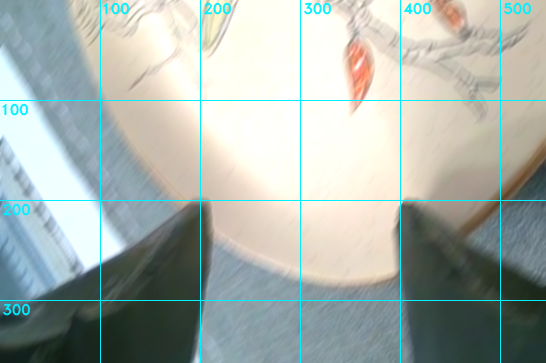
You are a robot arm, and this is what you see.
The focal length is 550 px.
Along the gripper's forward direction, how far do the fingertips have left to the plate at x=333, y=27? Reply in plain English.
5.1 centimetres ahead.
